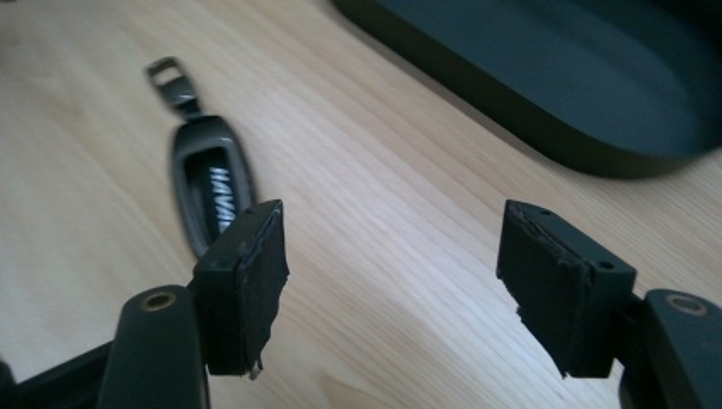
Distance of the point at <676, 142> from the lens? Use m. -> 0.211
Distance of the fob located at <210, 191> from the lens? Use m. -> 0.189
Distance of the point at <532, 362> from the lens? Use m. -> 0.172
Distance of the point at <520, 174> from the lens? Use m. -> 0.207
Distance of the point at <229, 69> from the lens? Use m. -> 0.236
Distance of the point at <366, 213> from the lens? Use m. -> 0.199
